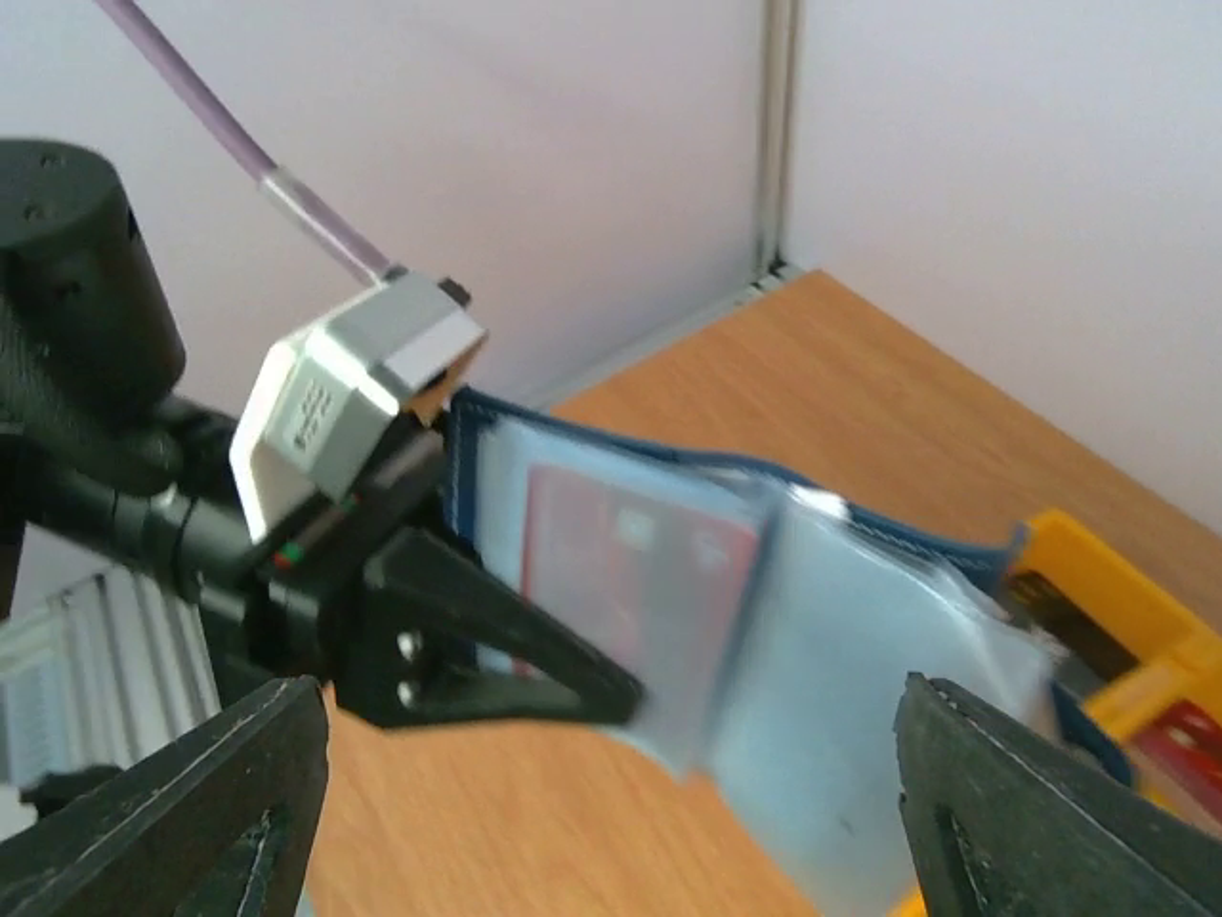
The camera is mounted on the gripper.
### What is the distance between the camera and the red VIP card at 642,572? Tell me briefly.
The depth of the red VIP card at 642,572 is 179 millimeters.

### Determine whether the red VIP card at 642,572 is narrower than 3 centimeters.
no

